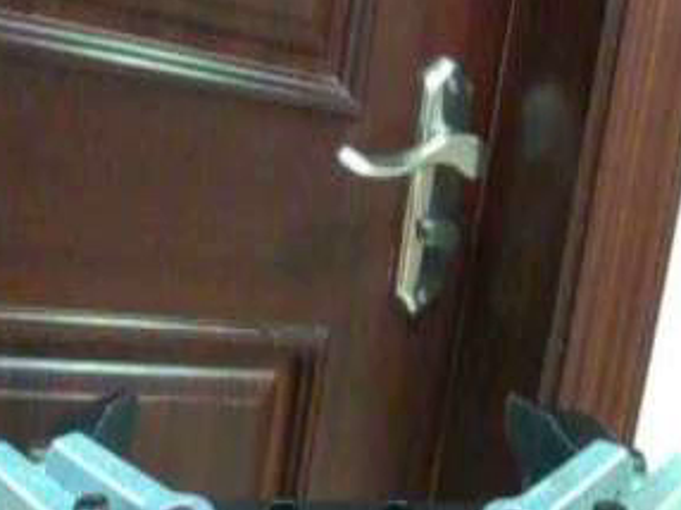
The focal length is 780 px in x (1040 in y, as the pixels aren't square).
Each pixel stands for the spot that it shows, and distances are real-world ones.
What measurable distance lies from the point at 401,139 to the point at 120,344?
0.223 m

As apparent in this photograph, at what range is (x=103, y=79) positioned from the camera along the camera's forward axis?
462 millimetres

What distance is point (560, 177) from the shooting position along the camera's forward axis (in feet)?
1.739

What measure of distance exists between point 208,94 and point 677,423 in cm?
39.4

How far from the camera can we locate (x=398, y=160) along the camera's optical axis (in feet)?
1.706

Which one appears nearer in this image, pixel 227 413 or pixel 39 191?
pixel 39 191

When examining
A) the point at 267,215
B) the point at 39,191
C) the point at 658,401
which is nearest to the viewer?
the point at 39,191

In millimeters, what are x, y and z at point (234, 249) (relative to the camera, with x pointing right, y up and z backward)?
(-73, 4, -522)

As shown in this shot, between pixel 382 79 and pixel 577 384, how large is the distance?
0.658 ft

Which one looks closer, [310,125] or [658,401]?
[310,125]

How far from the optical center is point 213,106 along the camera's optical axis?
49.5cm

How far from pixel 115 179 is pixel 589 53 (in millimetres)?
313

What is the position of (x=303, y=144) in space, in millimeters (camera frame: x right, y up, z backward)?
(-27, 58, -528)

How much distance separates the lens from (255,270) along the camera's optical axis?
0.532 meters

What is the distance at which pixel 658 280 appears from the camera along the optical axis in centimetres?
52.8

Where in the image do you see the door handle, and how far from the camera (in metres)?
(429, 175), 0.560 metres

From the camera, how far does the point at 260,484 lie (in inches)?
22.55

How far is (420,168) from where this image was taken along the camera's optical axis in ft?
1.803
